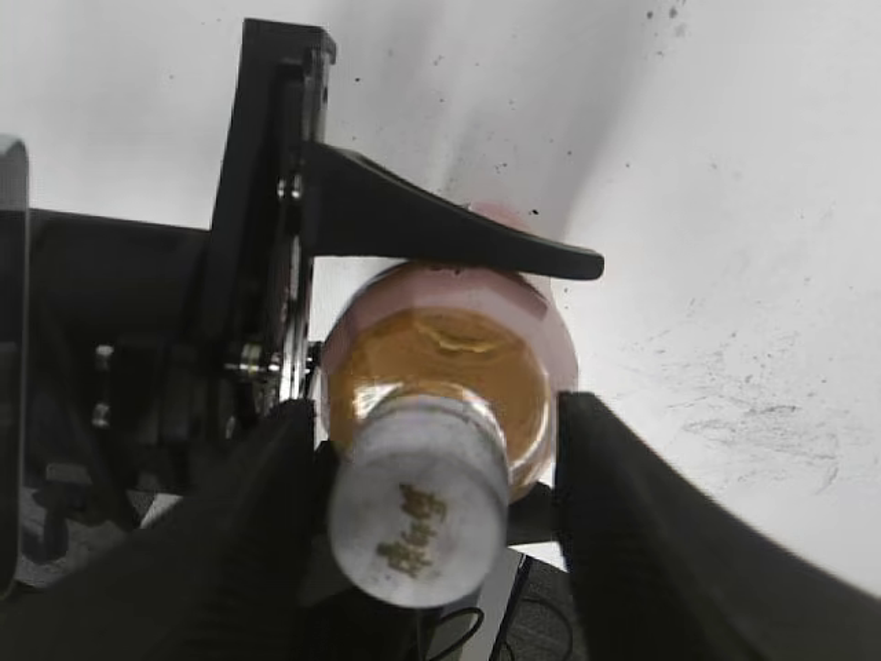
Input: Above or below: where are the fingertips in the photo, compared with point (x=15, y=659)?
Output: above
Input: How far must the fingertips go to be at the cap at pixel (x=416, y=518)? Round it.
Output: 3 centimetres
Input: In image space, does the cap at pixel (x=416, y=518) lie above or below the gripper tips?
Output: below
